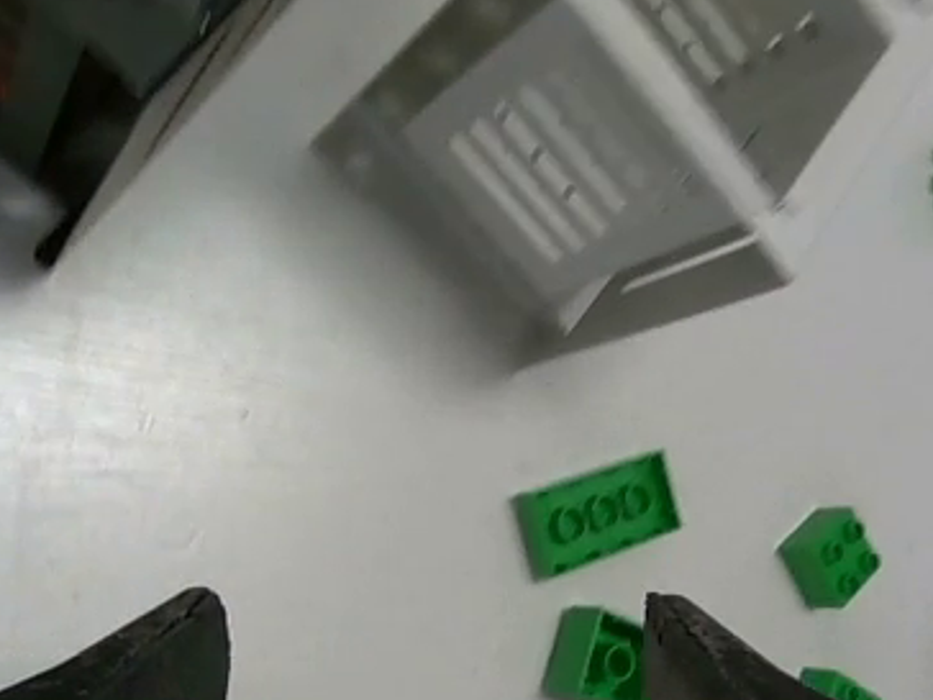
Pulling a blind down over this picture from the top, which disappears first: the small green brick at <593, 670> or the green lego at <580, 519>? -> The green lego
If a wipe transition reveals the image starting from the left edge, is the gripper revealed before or after the small green brick at <593, 670>? -> Before
